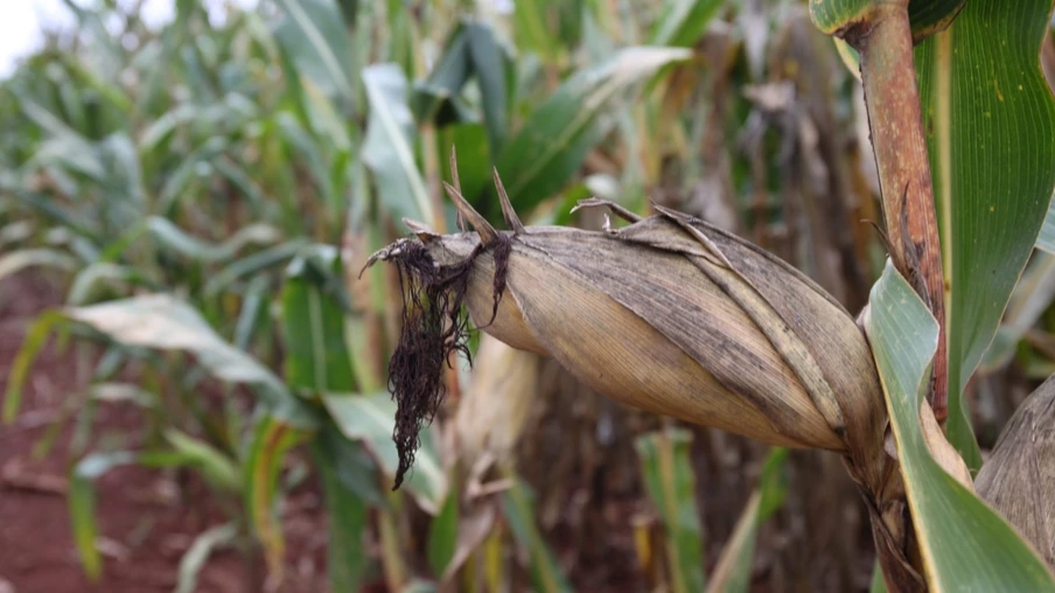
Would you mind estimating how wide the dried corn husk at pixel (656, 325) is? Approx. 3.6 in
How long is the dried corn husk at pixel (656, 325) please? Approx. 9.6 in
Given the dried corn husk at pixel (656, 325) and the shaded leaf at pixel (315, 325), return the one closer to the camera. The dried corn husk
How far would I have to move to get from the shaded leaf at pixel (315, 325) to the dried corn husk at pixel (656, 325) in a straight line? Approx. 28.1 in
